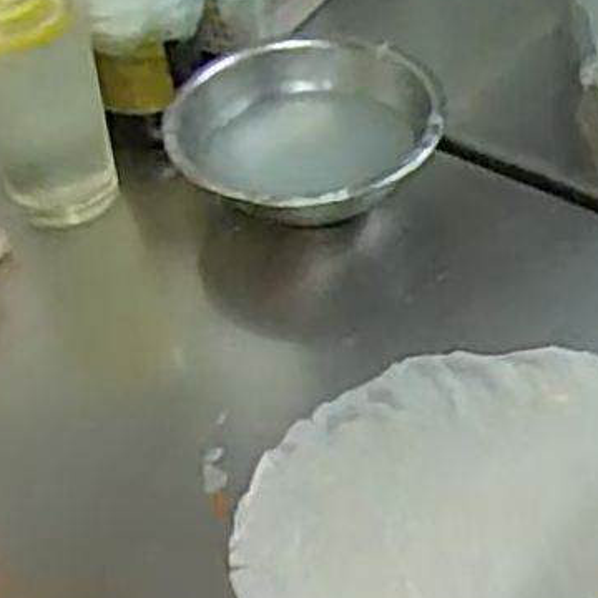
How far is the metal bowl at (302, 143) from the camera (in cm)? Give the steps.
Endpoints: (161, 131), (443, 131)
Real size: about 16.2 cm
Size in pixels = 443 - 161 = 282 px
Focal length: about 1100 px
Depth = focal length * real size / size in pixels = 1100 * 16.2 / 282 = 63.2 cm
